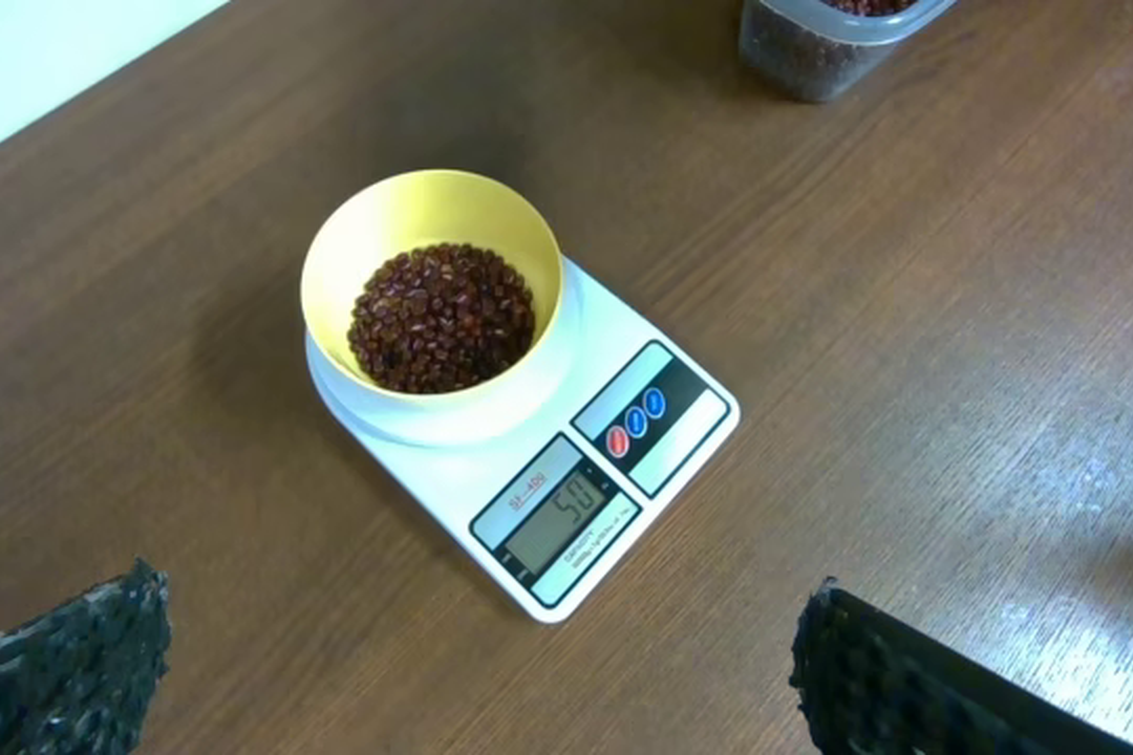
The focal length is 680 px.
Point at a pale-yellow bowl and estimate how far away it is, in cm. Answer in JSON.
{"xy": [429, 208], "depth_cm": 34.7}
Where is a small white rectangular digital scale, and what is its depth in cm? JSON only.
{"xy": [548, 493], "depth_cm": 33.3}
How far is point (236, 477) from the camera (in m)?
0.361
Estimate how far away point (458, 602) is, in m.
0.331
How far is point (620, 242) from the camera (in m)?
0.416
